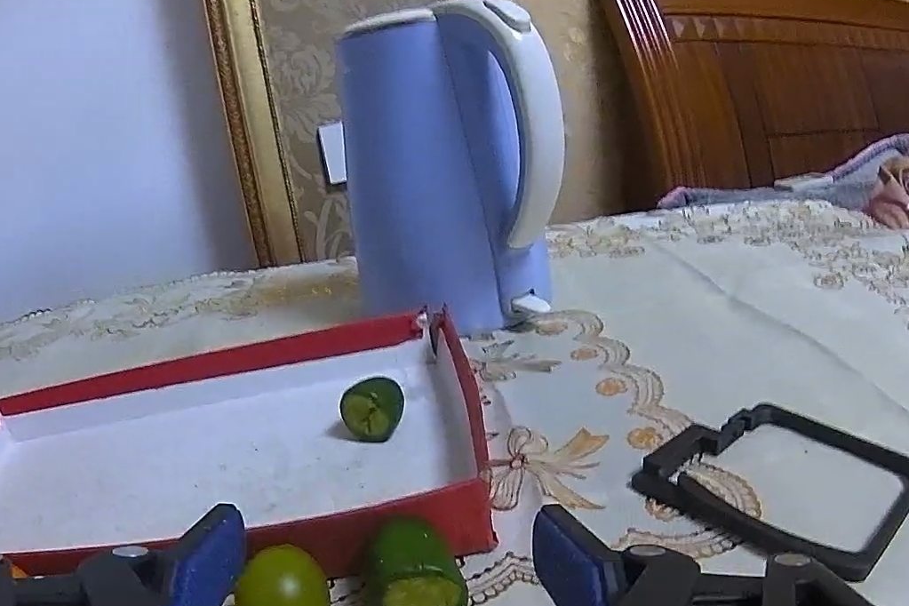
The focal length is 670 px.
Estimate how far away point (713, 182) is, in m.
1.005
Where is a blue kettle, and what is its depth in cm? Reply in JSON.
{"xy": [453, 121], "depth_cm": 42.1}
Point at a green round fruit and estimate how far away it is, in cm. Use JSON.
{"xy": [281, 594], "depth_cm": 21.6}
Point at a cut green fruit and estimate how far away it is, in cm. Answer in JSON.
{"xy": [370, 405], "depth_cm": 33.9}
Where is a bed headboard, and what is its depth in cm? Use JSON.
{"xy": [754, 81], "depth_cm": 99.6}
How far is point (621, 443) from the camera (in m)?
0.307
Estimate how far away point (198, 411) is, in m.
0.411
